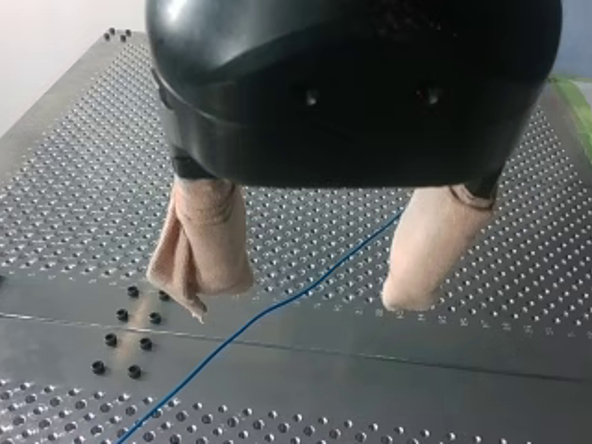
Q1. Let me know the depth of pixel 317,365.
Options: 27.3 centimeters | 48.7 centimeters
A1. 48.7 centimeters

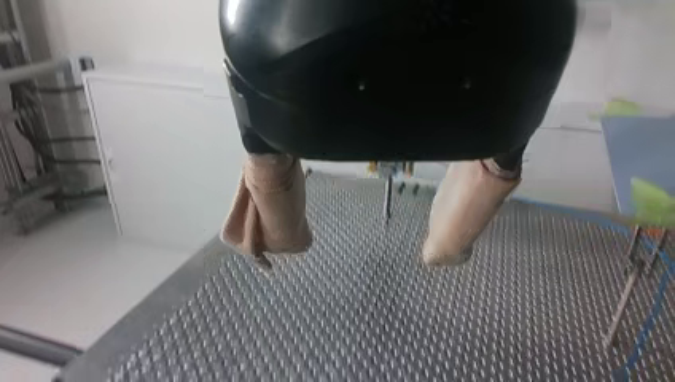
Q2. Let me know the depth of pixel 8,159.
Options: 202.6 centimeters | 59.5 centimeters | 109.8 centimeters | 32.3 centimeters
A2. 202.6 centimeters

